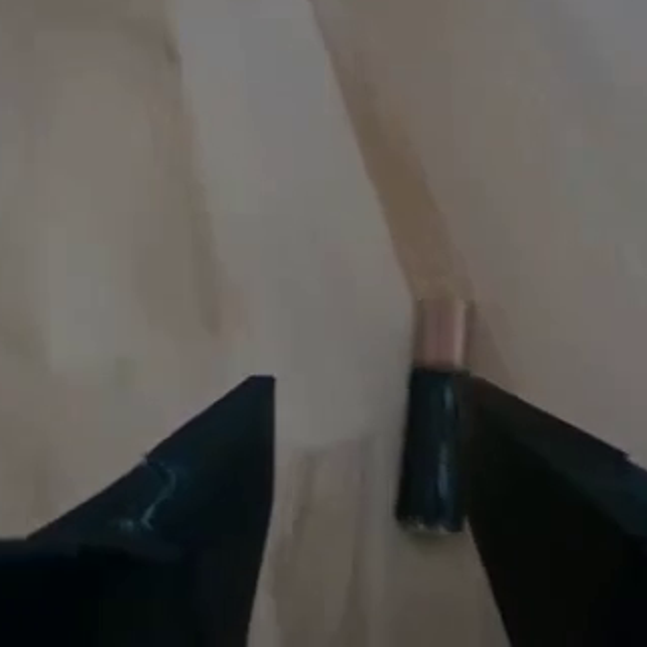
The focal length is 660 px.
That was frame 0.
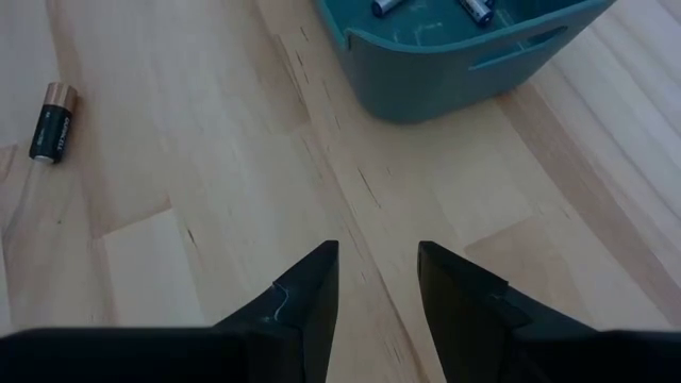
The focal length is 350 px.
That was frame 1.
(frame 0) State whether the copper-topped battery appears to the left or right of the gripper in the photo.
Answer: right
